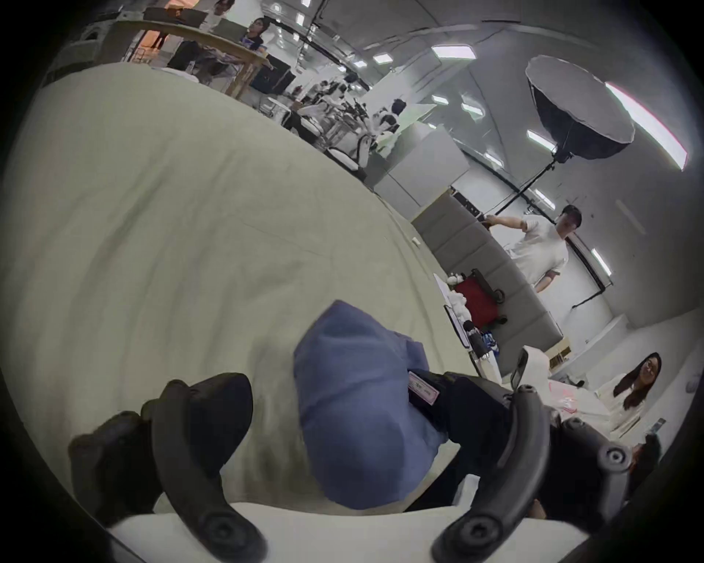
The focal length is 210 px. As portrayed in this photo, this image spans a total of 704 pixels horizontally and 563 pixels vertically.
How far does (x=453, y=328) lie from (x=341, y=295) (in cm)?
46.9

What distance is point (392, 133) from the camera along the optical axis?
248.2 centimetres

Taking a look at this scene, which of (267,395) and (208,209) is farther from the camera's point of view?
(208,209)

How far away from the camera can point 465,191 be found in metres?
6.601

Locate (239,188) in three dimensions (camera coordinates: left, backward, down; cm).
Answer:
(16.2, -25.3, -13.4)

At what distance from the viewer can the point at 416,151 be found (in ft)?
8.864

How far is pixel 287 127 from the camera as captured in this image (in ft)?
8.699

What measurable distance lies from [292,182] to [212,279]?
1.046 feet

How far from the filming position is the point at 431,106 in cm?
258.1

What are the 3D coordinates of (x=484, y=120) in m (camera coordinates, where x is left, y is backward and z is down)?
(-4.838, -5.119, -5.939)

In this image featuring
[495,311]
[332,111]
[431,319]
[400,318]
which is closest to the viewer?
[400,318]

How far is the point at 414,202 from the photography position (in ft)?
11.036

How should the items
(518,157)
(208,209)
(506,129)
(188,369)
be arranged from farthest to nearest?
(518,157)
(506,129)
(208,209)
(188,369)

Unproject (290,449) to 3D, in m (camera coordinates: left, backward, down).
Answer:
(0.045, -0.114, 0.120)

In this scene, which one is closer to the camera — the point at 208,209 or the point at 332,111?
the point at 208,209

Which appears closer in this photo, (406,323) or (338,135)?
(406,323)

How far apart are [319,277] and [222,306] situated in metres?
0.137

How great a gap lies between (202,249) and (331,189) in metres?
0.467

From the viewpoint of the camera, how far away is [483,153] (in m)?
6.470

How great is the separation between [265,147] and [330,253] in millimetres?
355

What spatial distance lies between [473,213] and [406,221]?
348.4cm

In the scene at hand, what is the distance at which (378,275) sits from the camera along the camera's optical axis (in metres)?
0.410

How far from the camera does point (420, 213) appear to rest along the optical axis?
4.398 ft
